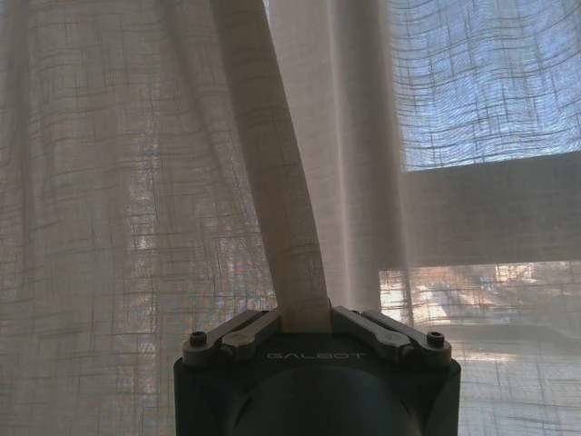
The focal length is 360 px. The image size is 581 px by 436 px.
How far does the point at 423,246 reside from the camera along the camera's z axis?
0.249 m

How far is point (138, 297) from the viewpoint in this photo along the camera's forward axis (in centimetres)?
25.4

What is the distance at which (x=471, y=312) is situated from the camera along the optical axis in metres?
0.228

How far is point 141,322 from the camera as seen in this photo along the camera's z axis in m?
0.252

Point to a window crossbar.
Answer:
[490, 209]

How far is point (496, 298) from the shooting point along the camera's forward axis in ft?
0.747
